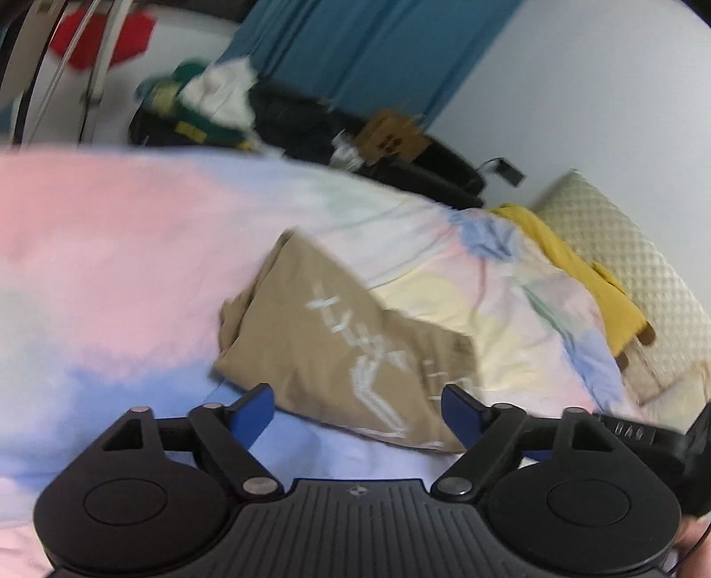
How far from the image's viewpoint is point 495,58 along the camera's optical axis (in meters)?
1.39

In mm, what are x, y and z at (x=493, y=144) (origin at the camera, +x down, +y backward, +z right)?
(-904, -1509, 721)

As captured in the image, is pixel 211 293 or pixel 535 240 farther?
pixel 535 240

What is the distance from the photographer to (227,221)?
1.352 feet

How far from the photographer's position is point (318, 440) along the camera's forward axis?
28.4 centimetres

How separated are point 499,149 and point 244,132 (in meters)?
1.27

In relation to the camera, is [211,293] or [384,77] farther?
[384,77]

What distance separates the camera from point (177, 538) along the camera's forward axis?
0.04 metres

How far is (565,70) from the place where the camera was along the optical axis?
43.05 inches

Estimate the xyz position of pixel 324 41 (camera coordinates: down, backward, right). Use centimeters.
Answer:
(-127.0, -115.9, -15.9)

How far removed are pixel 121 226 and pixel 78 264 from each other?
0.258 feet

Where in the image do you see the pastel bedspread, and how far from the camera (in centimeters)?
(111, 249), 28.8 centimeters

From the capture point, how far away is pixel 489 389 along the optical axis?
472mm

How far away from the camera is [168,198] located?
0.38m

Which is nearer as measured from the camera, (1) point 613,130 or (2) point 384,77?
(1) point 613,130

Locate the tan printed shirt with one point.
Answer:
(338, 347)

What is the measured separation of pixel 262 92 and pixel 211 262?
959 mm

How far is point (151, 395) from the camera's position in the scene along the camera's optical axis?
22.4cm

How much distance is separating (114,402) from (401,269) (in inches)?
18.91
